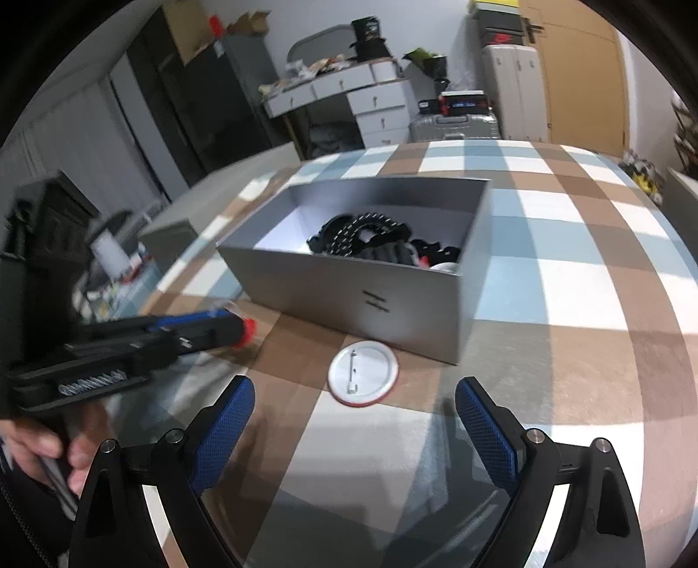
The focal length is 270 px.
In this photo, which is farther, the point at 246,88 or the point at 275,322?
the point at 246,88

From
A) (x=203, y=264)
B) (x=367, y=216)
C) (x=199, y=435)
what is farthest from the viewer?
(x=203, y=264)

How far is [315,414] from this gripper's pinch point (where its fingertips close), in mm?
37

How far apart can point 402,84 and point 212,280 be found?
1.589 meters

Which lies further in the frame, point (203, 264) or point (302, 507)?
point (203, 264)

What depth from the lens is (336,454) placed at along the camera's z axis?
0.400 ft

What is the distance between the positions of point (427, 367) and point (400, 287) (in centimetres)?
5.3

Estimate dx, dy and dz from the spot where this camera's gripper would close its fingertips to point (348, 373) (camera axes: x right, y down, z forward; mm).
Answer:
(-6, 3, 21)

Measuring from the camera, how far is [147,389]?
192 millimetres

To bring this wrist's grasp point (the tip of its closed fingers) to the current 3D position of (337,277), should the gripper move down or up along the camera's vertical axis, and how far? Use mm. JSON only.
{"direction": "up", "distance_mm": 50}

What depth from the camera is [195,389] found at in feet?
0.585

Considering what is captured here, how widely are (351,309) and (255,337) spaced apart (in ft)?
0.303

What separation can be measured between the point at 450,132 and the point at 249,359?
1.391 metres

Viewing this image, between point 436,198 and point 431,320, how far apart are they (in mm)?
103

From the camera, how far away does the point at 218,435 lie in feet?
0.244

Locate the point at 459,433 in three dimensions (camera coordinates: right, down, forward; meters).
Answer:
(0.049, 0.062, 0.112)

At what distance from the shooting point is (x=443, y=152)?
1.230 feet

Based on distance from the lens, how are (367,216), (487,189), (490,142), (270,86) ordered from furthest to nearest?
(270,86) > (490,142) > (367,216) > (487,189)

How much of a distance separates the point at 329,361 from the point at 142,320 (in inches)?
5.31

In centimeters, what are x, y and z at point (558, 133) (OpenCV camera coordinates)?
(150.0, -126.7, 126.4)

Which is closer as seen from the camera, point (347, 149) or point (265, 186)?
point (265, 186)

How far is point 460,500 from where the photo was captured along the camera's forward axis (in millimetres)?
89

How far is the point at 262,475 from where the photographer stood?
121 millimetres

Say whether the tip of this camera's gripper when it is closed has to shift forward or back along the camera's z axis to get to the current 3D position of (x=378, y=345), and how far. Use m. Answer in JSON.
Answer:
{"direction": "forward", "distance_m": 0.028}

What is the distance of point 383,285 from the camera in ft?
0.401

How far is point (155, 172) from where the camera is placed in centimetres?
216.9

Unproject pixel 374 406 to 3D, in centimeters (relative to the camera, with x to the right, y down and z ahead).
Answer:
(0.9, 5.5, 13.6)
